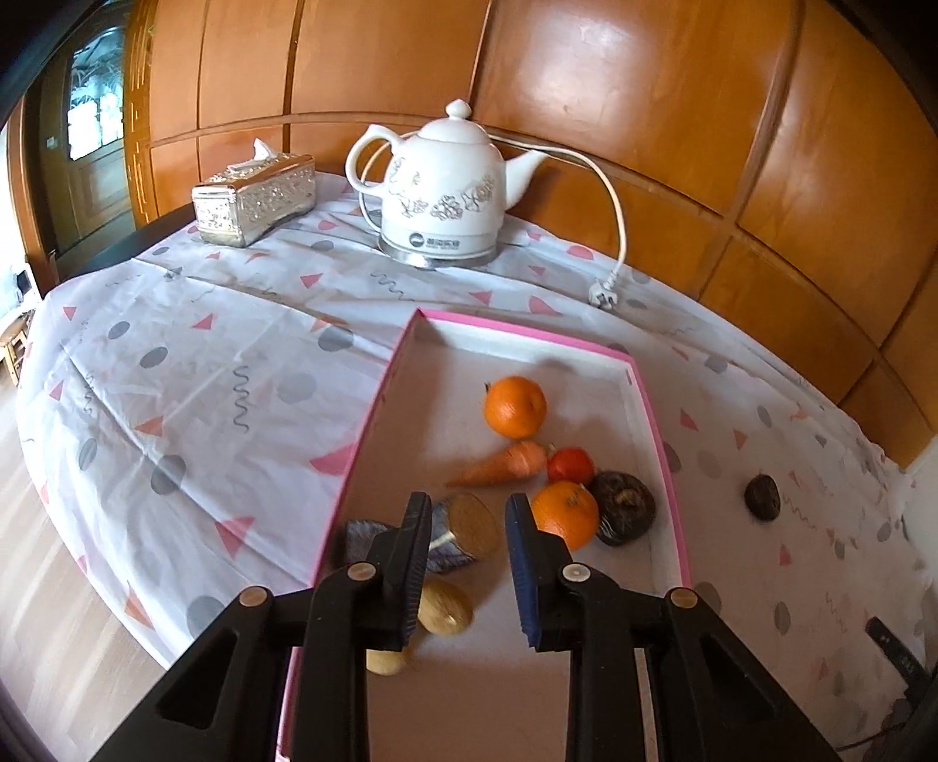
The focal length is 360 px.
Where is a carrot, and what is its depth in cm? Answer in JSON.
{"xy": [522, 459], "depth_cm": 20.6}
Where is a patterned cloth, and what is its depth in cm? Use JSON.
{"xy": [197, 393], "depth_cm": 22.0}
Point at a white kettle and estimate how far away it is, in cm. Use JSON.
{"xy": [447, 189], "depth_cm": 32.1}
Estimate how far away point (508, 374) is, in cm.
27.9
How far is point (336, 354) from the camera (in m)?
0.269
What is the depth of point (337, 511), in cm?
15.8
